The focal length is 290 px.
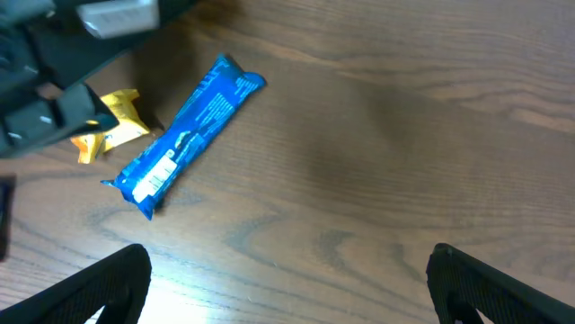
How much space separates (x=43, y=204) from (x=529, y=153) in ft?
1.790

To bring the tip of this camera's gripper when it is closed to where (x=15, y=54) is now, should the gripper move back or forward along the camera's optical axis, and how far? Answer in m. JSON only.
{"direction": "forward", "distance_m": 0.059}

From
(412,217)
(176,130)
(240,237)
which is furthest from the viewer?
(412,217)

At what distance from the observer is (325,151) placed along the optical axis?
32.8 centimetres

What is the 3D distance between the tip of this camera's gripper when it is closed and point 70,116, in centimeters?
16.3

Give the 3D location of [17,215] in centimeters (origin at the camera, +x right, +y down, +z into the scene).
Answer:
(-26.3, 5.4, 28.4)

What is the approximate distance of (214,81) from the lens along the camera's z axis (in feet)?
0.960

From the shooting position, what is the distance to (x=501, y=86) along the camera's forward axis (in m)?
0.370

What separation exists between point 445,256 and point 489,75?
0.386 metres

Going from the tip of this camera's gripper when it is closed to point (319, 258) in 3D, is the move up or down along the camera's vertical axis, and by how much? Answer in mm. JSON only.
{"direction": "down", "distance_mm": 66}

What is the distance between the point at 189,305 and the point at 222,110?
193mm

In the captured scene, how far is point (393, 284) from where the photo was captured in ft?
0.991

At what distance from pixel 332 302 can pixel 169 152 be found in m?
0.218

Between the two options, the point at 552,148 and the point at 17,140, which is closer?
the point at 17,140

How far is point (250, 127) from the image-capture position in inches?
12.83

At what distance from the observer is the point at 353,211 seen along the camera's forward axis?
0.316m

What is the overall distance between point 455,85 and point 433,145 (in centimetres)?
8.9

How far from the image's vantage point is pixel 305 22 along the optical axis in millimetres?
364

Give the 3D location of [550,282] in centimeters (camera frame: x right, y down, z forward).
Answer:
(29.1, 13.3, 31.7)

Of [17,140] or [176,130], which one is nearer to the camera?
[17,140]

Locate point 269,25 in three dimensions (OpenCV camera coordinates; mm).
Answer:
(-19, -166, 358)

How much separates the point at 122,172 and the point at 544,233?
45.7cm

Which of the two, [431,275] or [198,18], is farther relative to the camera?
[198,18]

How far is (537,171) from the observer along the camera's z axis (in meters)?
0.347

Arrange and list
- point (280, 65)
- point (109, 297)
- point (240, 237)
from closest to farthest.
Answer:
point (109, 297)
point (240, 237)
point (280, 65)

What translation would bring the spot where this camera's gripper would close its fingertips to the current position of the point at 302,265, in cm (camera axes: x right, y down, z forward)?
(1.8, 7.2, 20.3)

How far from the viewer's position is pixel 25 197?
288 mm
